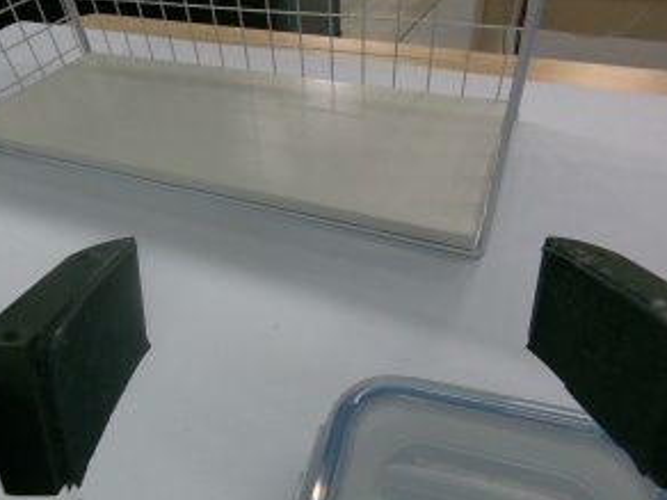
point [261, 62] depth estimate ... 47.1 cm
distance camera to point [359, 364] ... 21.5 cm
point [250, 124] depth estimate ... 35.1 cm
